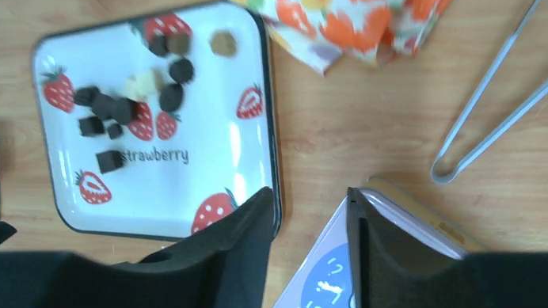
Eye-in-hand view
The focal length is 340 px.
Sideways adjustment for the tray at (199, 153)? Round it. Don't use digits.
Left by six inches.
Given the gripper's current pointing direction, how far ahead of the fingertips is the tray at (199, 153)? Round it. Don't use digits.
Seven inches.
